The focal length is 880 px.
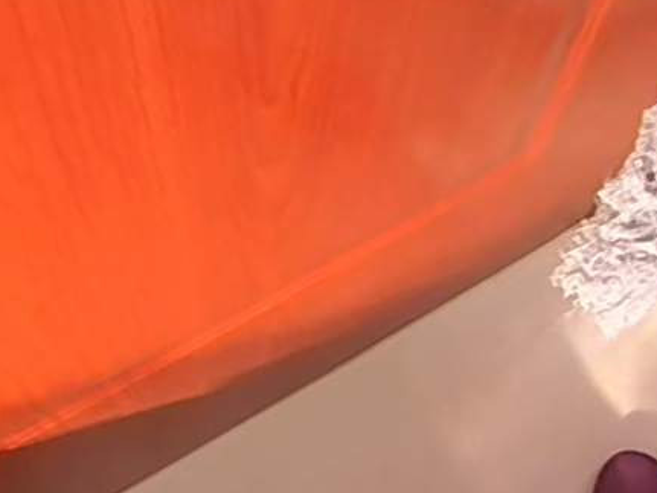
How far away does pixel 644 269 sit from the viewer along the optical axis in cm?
27.2

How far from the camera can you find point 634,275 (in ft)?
0.900

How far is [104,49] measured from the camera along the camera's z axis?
307mm

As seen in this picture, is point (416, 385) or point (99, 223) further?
point (416, 385)

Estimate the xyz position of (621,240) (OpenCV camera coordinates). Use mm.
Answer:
(92, -1, 281)

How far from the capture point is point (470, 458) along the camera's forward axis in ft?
2.450

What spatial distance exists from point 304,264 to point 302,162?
5.17 inches

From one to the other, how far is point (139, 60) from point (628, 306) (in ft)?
0.636

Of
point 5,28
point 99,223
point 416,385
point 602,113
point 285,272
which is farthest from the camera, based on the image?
point 416,385

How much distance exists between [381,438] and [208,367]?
0.217 meters

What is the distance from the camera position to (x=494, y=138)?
0.572 metres

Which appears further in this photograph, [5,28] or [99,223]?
[99,223]

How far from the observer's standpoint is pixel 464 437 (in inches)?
29.50

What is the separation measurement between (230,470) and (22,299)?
15.53 inches

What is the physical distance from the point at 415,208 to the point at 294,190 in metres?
0.152

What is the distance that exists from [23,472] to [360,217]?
0.381m

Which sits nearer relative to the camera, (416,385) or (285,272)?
(285,272)

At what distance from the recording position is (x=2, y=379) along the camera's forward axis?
444 mm

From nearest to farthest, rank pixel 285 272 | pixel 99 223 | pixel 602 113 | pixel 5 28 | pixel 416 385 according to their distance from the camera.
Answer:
pixel 5 28
pixel 99 223
pixel 285 272
pixel 602 113
pixel 416 385

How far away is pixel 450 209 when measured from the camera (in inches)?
24.26

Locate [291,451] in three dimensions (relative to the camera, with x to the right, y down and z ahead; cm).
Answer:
(-3.3, 18.0, 75.6)

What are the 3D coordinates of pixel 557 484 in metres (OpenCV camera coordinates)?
(0.192, 0.202, 0.734)

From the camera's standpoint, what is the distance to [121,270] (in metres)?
0.430
